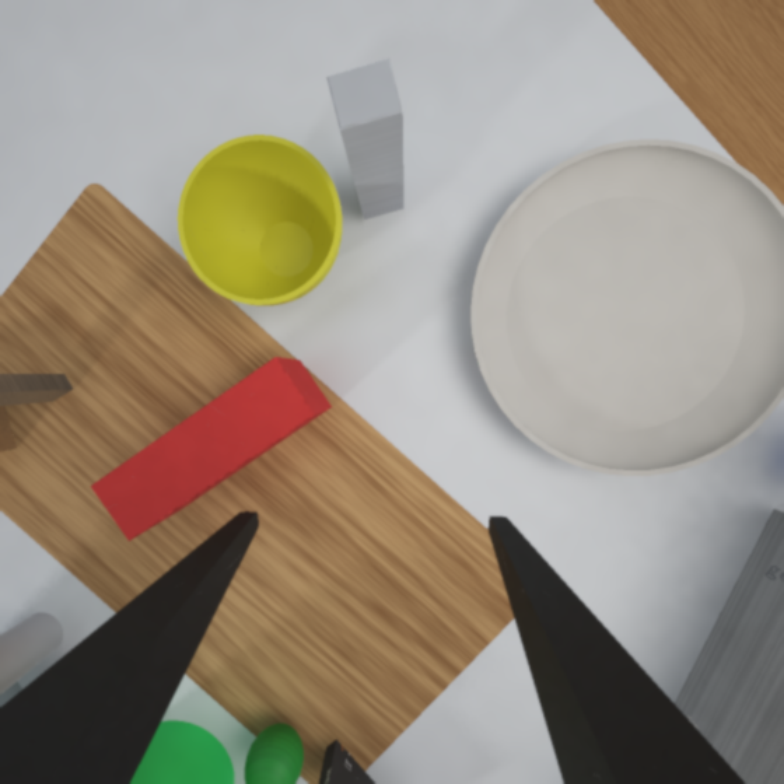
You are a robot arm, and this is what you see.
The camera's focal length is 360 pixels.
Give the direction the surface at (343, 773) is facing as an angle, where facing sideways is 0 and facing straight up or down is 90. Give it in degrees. 0°.
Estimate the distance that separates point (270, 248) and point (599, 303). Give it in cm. 23cm.
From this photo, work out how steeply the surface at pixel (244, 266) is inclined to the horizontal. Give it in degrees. 51°.
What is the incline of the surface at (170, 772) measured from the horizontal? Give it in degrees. 85°.
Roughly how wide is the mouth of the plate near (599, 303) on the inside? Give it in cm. 20cm.
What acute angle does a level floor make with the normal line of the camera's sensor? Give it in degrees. 86°.
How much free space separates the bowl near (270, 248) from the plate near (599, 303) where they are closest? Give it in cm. 9cm.
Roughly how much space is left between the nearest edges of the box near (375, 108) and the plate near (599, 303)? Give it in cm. 6cm.
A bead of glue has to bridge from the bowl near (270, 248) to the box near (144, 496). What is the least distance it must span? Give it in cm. 3cm.
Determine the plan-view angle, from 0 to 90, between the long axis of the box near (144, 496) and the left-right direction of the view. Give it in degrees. 34°.
